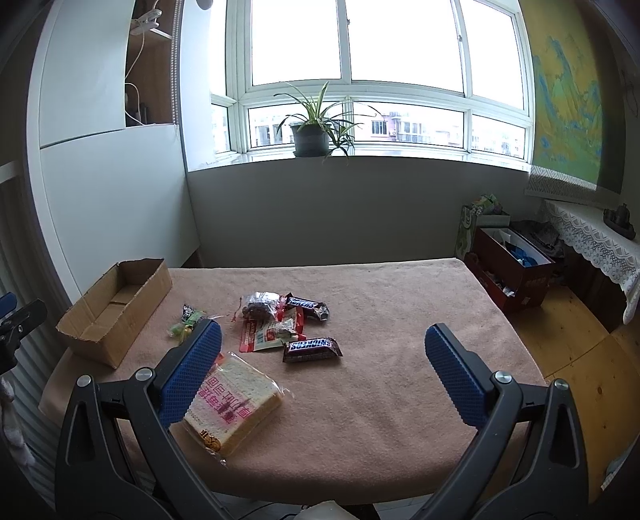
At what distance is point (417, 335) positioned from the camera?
13.00 inches

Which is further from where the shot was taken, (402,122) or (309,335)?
(402,122)

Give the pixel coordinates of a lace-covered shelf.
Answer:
(593, 243)

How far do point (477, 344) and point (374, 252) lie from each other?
2.345 ft

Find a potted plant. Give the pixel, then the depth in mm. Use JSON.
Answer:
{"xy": [312, 133], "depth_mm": 793}

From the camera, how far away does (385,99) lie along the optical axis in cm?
133.8

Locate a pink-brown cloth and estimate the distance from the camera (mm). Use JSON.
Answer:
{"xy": [379, 380], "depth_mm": 266}

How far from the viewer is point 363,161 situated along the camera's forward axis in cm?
83.1

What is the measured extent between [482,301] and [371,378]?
10.08 inches

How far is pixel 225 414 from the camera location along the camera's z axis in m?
0.20

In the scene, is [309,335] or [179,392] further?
[309,335]

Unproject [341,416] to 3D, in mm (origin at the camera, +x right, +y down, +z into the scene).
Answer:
(22, 180, 227)

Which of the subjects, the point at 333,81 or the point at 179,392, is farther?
the point at 333,81

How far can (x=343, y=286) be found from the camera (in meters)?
0.45

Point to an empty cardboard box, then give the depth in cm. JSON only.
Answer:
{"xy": [113, 307], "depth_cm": 38.2}

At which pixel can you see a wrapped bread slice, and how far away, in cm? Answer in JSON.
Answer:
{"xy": [234, 404], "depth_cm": 21.0}

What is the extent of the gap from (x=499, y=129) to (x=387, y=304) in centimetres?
193.4

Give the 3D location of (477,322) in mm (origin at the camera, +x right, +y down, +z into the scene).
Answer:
(252, 114, 331)

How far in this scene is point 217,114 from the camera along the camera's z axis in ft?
3.91

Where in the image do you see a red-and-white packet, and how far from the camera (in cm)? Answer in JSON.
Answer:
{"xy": [270, 333], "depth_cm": 33.8}

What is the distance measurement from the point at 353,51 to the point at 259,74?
635mm

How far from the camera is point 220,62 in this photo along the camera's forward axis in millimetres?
1101

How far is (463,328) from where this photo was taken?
12.77 inches
